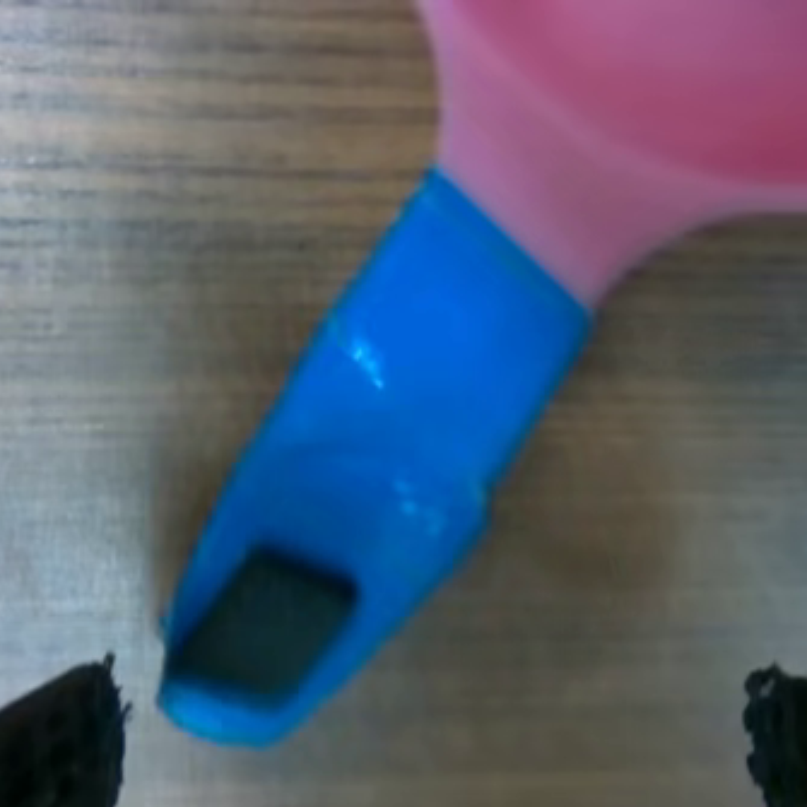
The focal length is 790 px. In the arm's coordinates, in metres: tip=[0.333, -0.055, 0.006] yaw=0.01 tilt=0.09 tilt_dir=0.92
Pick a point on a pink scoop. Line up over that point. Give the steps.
Pink scoop: pixel (654, 116)
Going straight down, the gripper lands at: (443, 628)
Error right in the image ≈ 0.020 m
Error up in the image ≈ 0.067 m
Image right, in the arm's axes = (cos(yaw), sin(yaw)) = (cos(0.01), sin(0.01)) = (1.000, 0.010)
Image up, in the arm's axes = (-sin(yaw), cos(yaw)) = (-0.010, 1.000)
Move = error right × image right + error up × image up = 0.020 × (1.000, 0.010) + 0.067 × (-0.010, 1.000) = (0.019, 0.067) m
Goal = tip + move = (0.333, -0.055) + (0.019, 0.067) = (0.352, 0.012) m
Distance to move = √(0.019² + 0.067²) = 0.070 m
Already lined up (within 0.02 m)? 0.070 ≥ 0.02, so no
